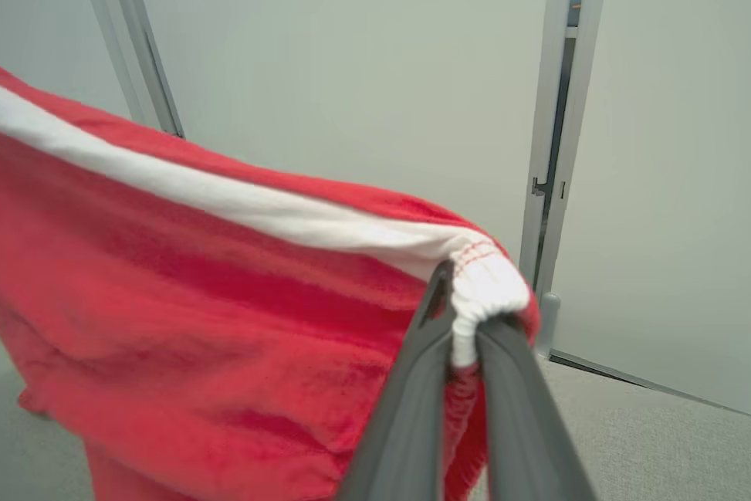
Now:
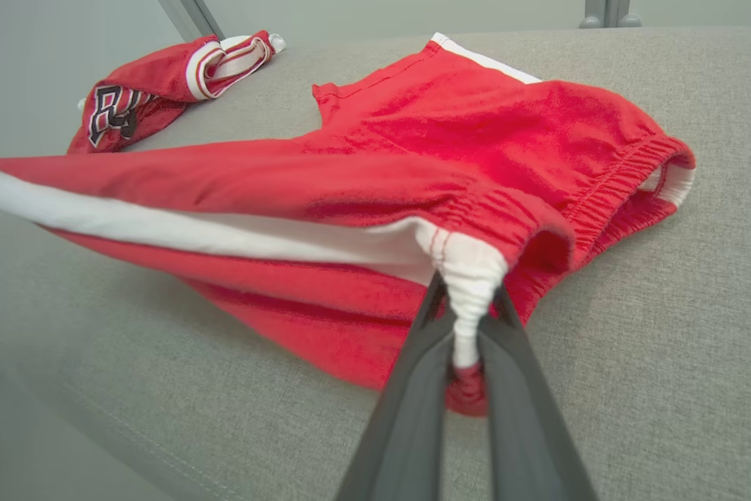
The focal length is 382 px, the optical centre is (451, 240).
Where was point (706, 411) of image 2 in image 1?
out of view
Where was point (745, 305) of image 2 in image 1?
out of view
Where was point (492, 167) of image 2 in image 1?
out of view
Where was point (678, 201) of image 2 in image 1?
out of view
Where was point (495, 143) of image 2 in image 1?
out of view
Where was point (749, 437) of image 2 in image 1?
out of view
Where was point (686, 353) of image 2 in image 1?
out of view
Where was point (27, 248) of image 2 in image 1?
out of view
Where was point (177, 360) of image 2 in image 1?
out of view
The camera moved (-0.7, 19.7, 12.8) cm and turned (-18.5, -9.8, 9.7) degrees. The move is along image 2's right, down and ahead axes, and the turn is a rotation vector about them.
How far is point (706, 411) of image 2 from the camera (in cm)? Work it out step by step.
Same point in image 1: out of view, so can't triangulate
Depth ≈ 15.0 cm
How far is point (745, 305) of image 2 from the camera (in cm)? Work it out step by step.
Same point in image 1: out of view, so can't triangulate
Depth ≈ 16.9 cm
